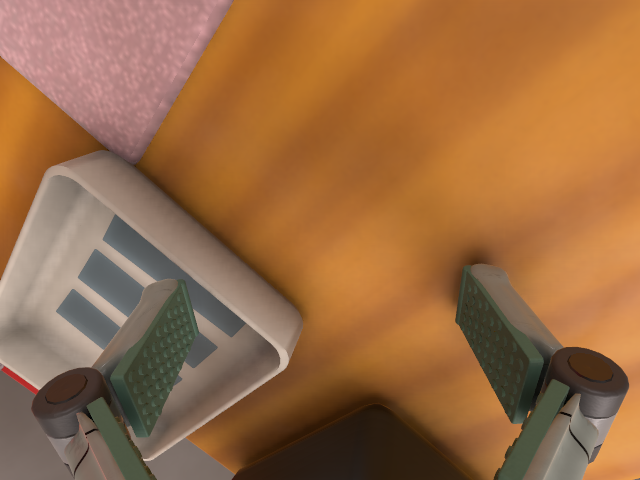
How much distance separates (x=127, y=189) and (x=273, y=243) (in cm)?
5.6

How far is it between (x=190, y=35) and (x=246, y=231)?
70mm

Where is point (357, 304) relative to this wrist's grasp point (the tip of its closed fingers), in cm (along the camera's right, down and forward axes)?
(1.4, 0.5, 1.7)

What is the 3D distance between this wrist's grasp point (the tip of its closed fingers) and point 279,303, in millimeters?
24

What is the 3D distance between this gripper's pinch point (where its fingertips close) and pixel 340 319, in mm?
27

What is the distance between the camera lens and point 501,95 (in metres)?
0.10

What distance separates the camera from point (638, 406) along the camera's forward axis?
143 mm

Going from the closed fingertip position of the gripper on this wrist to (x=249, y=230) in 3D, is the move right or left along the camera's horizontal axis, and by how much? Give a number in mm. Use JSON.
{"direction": "left", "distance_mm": 30}

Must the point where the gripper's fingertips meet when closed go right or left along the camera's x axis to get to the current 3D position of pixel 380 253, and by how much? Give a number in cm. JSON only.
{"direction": "right", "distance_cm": 2.1}

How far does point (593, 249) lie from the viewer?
11.9 centimetres

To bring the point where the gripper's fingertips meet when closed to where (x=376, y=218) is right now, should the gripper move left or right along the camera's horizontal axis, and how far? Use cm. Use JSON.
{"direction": "right", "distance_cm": 1.9}

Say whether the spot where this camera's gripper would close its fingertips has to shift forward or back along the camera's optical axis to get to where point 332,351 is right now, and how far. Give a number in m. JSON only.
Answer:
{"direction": "forward", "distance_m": 0.033}

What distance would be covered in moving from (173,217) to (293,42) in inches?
2.97

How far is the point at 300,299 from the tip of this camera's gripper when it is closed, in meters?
0.03

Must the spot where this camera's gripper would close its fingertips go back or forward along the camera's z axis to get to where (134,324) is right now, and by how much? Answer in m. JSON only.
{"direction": "back", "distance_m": 0.027}

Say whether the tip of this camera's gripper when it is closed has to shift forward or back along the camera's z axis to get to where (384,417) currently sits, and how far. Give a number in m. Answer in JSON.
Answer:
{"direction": "forward", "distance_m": 0.026}

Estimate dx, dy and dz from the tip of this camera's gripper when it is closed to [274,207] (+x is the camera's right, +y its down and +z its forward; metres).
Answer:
(-0.019, -0.034, 0.005)

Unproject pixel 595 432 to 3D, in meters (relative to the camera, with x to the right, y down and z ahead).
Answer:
(0.061, 0.042, 0.081)

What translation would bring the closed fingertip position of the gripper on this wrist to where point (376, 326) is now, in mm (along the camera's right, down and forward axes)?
(22, 15, 20)

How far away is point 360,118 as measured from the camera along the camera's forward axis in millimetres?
117
